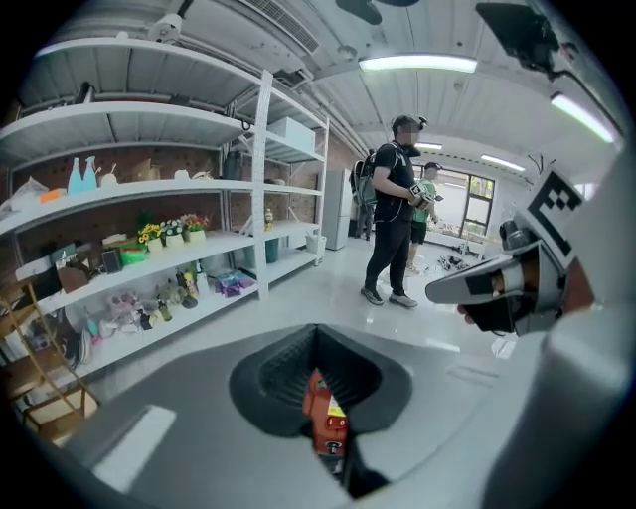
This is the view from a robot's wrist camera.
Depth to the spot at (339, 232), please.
263.3 centimetres.
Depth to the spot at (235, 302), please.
119.1 centimetres.
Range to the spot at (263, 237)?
113.9 centimetres.
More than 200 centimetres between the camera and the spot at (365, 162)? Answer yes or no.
No.
